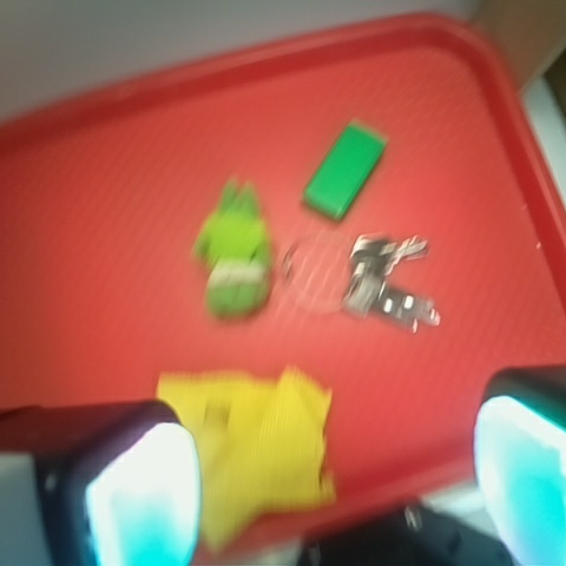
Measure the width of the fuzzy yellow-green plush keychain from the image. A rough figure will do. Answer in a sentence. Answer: Width-wise, the fuzzy yellow-green plush keychain comes in at 4 cm.
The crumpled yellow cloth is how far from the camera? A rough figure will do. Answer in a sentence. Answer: The camera is separated from the crumpled yellow cloth by 22 cm.
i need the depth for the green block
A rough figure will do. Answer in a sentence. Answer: The green block is at a depth of 25 cm.
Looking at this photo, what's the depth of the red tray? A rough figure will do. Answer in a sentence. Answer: From where the picture was taken, the red tray is about 25 cm away.
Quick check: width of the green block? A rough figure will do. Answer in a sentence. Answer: The green block measures 3 cm across.
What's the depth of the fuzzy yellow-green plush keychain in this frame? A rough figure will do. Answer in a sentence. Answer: The distance between the lens and the fuzzy yellow-green plush keychain is 22 cm.
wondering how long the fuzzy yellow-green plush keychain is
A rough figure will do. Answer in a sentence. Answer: The true length of the fuzzy yellow-green plush keychain, not its pixel size, is 7 cm.
